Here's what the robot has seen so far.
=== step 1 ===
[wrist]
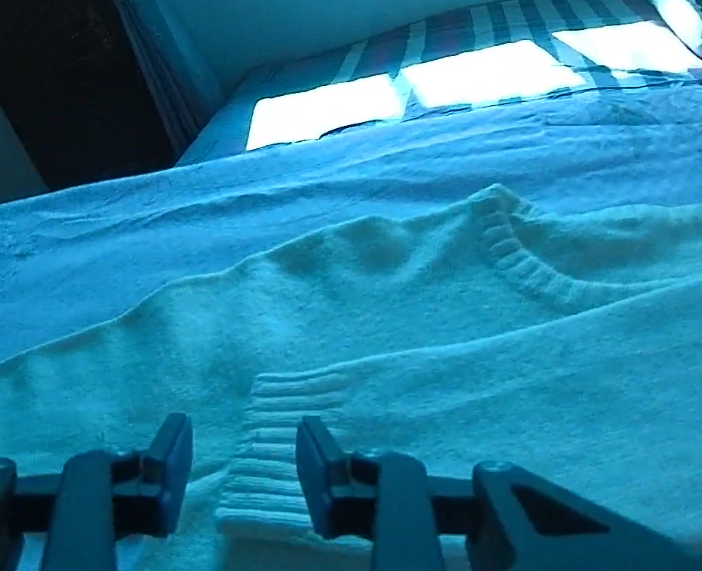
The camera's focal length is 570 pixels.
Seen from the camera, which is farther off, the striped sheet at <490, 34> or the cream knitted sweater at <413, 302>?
striped sheet
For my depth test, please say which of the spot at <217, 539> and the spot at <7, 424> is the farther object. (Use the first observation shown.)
spot at <7, 424>
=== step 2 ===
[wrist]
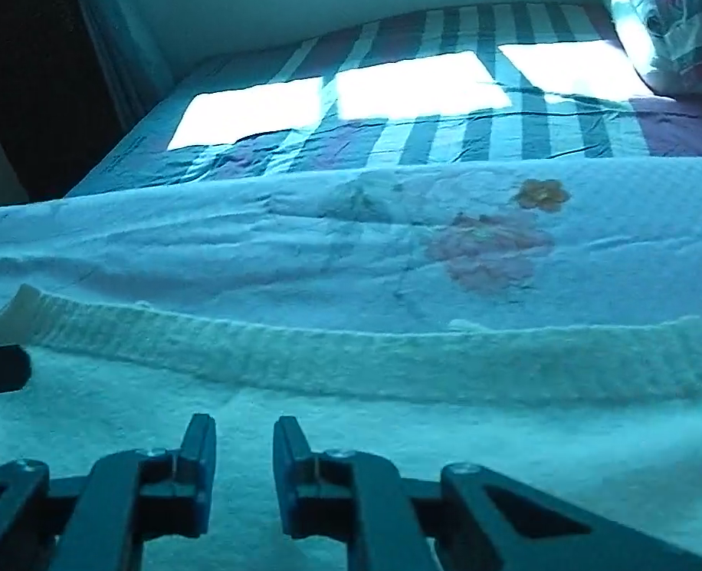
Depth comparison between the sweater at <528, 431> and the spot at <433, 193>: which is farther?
spot at <433, 193>
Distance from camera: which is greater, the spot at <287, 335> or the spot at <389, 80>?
spot at <389, 80>
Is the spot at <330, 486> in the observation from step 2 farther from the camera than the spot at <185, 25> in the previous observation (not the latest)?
no
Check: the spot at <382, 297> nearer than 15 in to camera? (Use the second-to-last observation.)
yes
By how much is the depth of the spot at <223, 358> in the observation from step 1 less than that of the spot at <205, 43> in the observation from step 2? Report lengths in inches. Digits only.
62.2
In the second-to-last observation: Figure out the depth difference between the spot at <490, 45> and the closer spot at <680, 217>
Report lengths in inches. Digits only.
45.0
